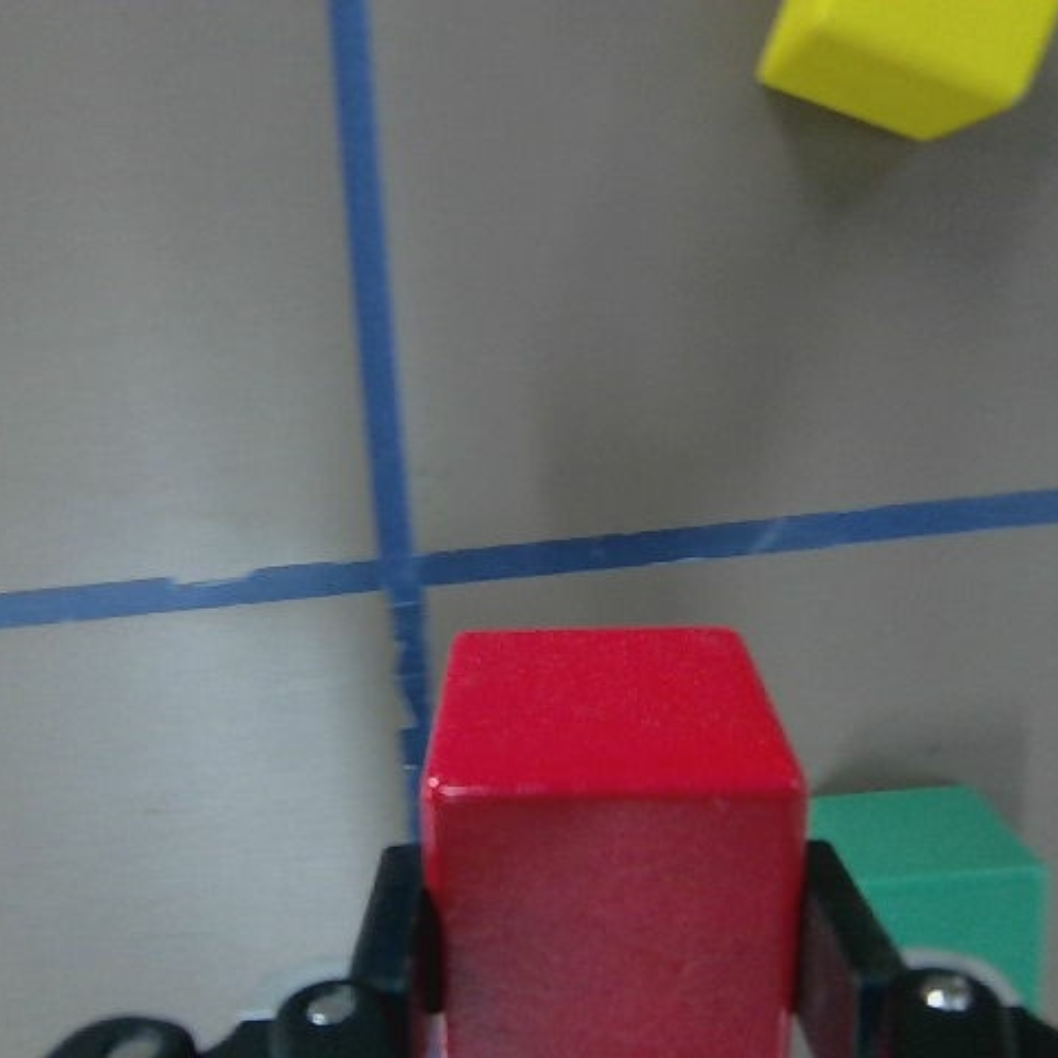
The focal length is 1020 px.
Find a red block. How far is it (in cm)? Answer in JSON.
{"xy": [613, 794], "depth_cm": 13.0}
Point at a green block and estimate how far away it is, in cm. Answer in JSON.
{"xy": [951, 882], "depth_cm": 25.5}
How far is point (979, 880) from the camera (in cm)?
25.5
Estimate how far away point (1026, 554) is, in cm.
29.0
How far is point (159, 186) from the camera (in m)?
0.266
